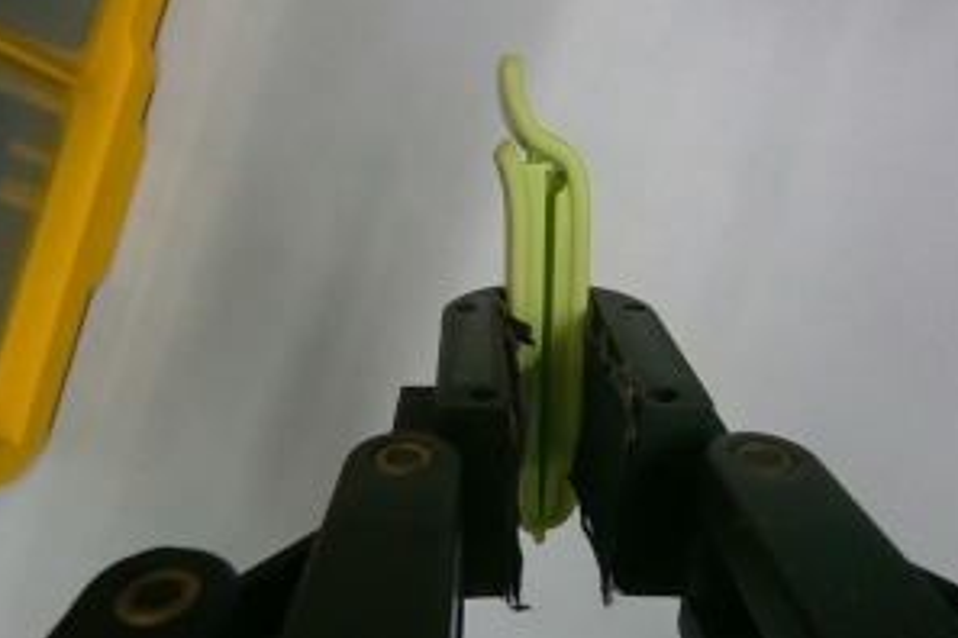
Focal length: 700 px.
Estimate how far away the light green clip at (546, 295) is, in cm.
10.0
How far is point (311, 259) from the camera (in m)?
0.252
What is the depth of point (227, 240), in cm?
25.3
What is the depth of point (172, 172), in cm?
25.2
